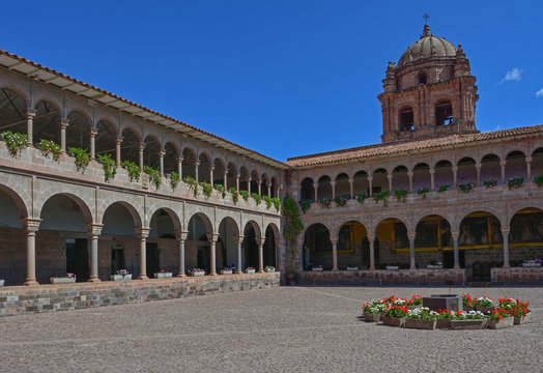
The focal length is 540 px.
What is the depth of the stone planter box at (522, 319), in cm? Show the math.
Opposite edges: (513, 321), (531, 316)
True size ≈ 38.8 cm
Size in the image = √((531 − 513)² + (321 − 316)²) = 19 px
Depth = focal length × true size ÷ size in the image = 540 × 38.8 ÷ 19 = 1102.7 cm
